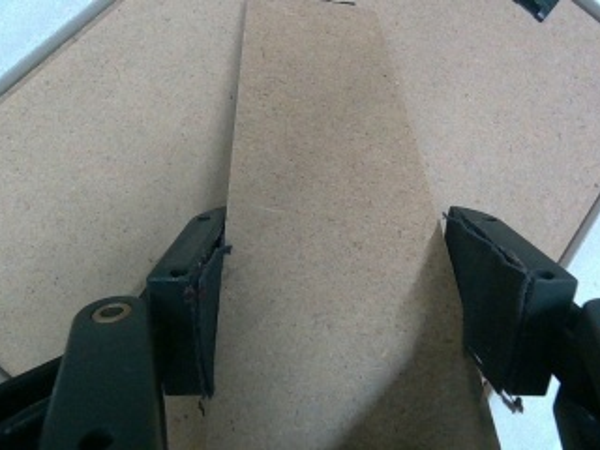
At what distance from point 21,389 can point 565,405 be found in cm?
8.8

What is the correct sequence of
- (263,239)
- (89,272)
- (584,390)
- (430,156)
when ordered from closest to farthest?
(584,390) < (263,239) < (89,272) < (430,156)

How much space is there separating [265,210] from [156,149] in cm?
5.7

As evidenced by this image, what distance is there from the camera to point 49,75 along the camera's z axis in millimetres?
158

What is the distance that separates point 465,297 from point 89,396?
0.068 m

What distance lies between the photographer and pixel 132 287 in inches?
4.50

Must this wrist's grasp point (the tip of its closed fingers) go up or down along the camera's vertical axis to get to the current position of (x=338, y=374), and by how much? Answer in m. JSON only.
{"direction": "down", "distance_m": 0.020}

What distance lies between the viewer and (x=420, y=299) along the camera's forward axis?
0.273 feet

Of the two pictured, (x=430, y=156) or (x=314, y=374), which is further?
(x=430, y=156)

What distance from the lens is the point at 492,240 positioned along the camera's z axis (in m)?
0.078

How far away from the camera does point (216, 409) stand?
0.074 m

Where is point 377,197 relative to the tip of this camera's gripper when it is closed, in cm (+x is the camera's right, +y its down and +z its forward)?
(0.7, -1.4, -2.0)

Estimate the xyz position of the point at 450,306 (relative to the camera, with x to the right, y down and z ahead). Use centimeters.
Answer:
(3.1, 1.7, 8.3)

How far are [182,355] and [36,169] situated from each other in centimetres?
11.0

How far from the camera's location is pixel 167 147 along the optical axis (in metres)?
0.125

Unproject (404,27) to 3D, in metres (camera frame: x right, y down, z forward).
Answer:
(0.044, -0.083, 0.170)

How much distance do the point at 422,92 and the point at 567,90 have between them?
59mm

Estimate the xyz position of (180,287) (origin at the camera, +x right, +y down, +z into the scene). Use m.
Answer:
(-0.020, 0.011, 0.070)

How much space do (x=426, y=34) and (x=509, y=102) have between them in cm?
4.4

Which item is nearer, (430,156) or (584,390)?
(584,390)

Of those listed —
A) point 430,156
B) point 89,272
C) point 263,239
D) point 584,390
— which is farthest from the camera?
point 430,156

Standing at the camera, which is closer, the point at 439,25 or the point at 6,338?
the point at 6,338

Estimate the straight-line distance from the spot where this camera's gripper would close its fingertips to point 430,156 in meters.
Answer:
0.063

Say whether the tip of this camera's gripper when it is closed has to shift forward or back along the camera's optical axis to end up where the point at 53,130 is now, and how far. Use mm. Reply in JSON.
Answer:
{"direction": "forward", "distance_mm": 37}

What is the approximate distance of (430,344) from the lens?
0.264 feet

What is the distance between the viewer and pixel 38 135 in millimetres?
150

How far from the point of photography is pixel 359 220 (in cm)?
9.0
